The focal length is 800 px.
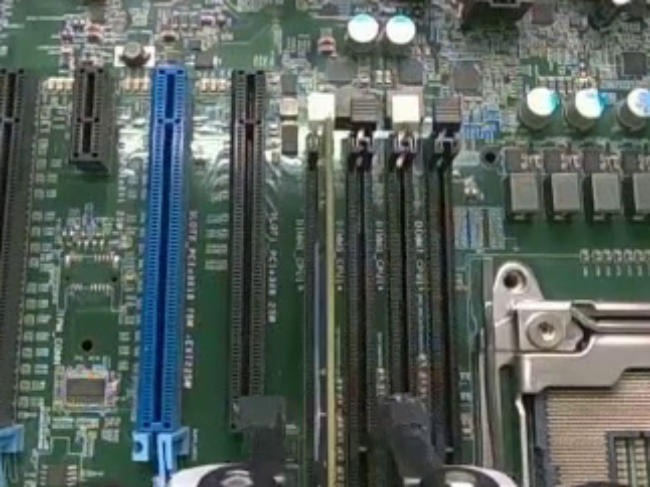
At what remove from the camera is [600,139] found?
213 mm

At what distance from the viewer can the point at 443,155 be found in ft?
0.663

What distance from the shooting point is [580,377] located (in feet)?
0.649

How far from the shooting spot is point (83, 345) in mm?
198

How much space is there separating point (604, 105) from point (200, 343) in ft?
0.395

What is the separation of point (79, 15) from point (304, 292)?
98 millimetres

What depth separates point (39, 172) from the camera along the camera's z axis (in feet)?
0.671

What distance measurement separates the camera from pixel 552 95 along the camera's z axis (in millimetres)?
207

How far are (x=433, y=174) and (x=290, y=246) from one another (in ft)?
0.135

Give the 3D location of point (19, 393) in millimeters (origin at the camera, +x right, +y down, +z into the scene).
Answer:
(-76, 37, 196)

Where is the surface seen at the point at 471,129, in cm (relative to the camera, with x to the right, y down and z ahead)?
(3.9, -3.1, 21.2)

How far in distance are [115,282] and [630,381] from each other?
5.14 inches

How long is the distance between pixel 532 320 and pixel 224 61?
104mm

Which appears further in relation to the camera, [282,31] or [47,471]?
[282,31]

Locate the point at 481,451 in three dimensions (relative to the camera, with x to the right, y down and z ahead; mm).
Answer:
(38, 50, 198)

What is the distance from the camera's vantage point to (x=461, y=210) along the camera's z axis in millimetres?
209

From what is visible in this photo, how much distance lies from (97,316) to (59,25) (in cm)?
8.1

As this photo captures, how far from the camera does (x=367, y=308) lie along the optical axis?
202 mm

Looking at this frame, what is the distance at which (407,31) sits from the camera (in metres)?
0.207
